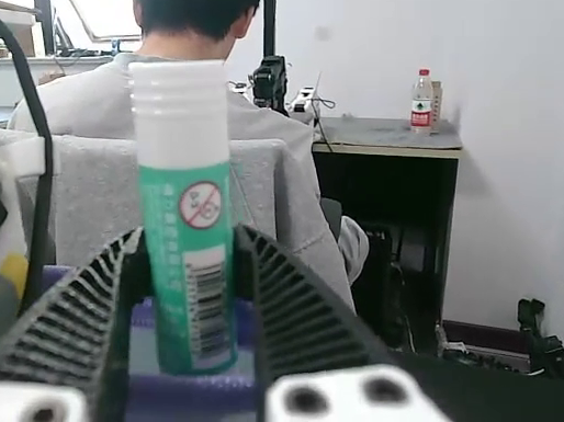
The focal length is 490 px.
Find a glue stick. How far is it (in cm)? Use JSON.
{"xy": [180, 98], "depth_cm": 11.2}
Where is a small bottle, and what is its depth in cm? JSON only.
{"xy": [421, 109], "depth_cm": 165.5}
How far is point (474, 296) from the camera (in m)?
1.643
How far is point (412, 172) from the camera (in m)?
1.624
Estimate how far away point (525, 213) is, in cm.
152.8
